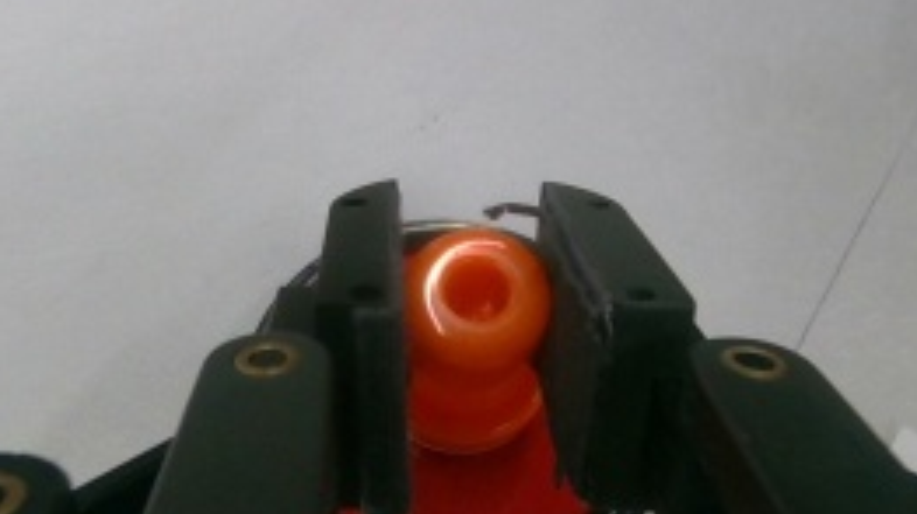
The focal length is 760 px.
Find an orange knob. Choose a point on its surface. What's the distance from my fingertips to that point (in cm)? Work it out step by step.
Where the fingertips would meet: pixel (450, 289), depth ≈ 10.8 cm
Orange knob: pixel (474, 277), depth ≈ 10.2 cm
Ahead = object depth - fingertip depth = 10.2 - 10.8 = -0.6 cm
Right of the fingertips ≈ 0.3 cm
Down from the fingertips ≈ -0.1 cm
Straight-line distance = √(ahead² + right² + down²) = √((-0.6)² + 0.3² + (-0.1)²) = 0.7 cm
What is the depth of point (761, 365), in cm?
7.5
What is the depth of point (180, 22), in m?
0.168
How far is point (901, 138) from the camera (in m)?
0.171
